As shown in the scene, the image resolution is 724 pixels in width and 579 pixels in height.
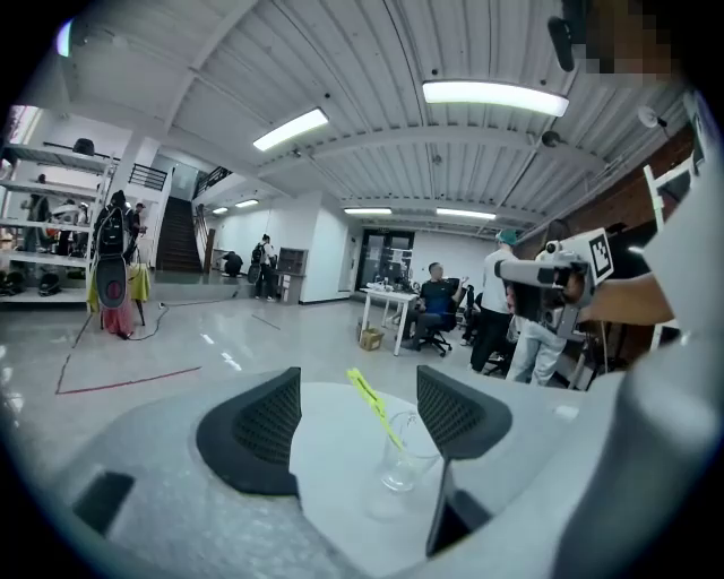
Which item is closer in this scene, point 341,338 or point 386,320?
point 341,338

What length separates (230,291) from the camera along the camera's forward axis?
10.131 ft

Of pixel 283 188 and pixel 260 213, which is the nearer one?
pixel 283 188

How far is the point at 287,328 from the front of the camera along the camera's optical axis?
2468mm

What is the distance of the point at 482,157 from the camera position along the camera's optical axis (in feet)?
6.02

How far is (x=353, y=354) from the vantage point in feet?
6.79

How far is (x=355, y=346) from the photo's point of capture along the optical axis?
7.598 ft

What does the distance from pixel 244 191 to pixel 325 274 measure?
330.7 cm

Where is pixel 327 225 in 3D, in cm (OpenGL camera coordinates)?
(-84.0, 149.3, -401.6)

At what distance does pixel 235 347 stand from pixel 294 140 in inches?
119.85

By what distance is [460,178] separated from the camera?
97.53 inches

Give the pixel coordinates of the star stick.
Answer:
[370,398]

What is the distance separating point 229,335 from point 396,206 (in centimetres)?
404.9

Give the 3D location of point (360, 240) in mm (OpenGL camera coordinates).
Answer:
(-45, 1416, -5137)

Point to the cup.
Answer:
[401,464]

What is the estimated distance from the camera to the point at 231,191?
12.074ft

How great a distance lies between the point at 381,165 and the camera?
104.27 inches

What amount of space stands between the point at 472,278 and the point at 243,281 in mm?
6025

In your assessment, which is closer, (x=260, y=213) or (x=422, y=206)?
(x=422, y=206)
